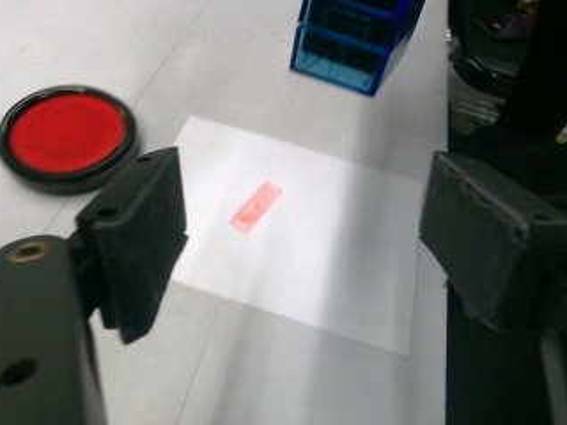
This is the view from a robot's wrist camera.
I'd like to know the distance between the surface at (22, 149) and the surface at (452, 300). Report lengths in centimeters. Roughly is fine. Around 23cm, point to point.
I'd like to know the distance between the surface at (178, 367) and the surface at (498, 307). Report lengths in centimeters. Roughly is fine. Around 13cm, point to point.
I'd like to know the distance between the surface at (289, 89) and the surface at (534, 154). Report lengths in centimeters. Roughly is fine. Around 18cm, point to point.
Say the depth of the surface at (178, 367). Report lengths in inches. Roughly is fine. The camera is 6in from the surface at (178, 367).
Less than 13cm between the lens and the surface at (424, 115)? no
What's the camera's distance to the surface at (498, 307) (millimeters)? Roughly 80mm from the viewpoint.
